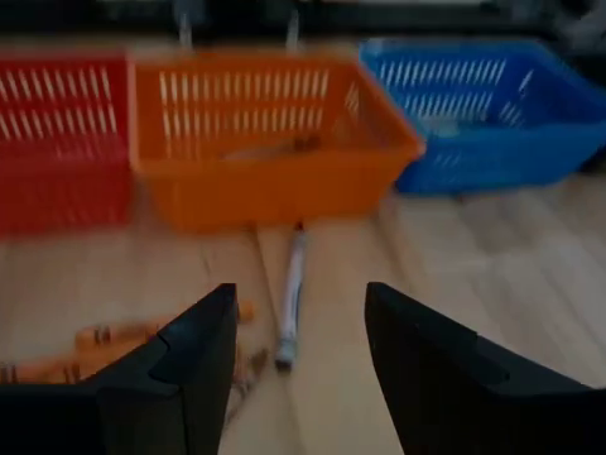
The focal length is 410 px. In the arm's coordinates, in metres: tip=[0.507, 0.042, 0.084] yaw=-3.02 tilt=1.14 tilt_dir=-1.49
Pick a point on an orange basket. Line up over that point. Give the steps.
Orange basket: pixel (225, 105)
Where the gripper would land: (271, 421)
Error right in the image: about -0.032 m
Error up in the image: about 0.198 m
Image right, in the arm's axes = (cos(yaw), sin(yaw)) = (cos(-3.02), sin(-3.02)) = (-0.993, -0.121)
Image up, in the arm's axes = (-sin(yaw), cos(yaw)) = (0.121, -0.993)
Move = error right * image right + error up * image up = -0.032 * (-0.993, -0.121) + 0.198 * (0.121, -0.993) = (0.056, -0.193) m
Goal = tip + move = (0.507, 0.042) + (0.056, -0.193) = (0.563, -0.151) m
Distance to move = sqrt(0.056^2 + (-0.193)^2) = 0.201 m
Lined up to begin with (within 0.02 m)? 0.201 >= 0.02, so no
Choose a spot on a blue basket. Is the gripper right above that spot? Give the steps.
Blue basket: pixel (514, 120)
Where the gripper would land: (271, 421)
Error right in the image: about 0.202 m
Error up in the image: about 0.233 m
Image right, in the arm's axes = (cos(yaw), sin(yaw)) = (cos(-3.02), sin(-3.02)) = (-0.993, -0.121)
Image up, in the arm's axes = (-sin(yaw), cos(yaw)) = (0.121, -0.993)
Move = error right * image right + error up * image up = 0.202 * (-0.993, -0.121) + 0.233 * (0.121, -0.993) = (-0.172, -0.256) m
Goal = tip + move = (0.507, 0.042) + (-0.172, -0.256) = (0.335, -0.214) m
Distance to move = sqrt((-0.172)^2 + (-0.256)^2) = 0.308 m
Lined up (within 0.02 m)? 0.308 >= 0.02, so no
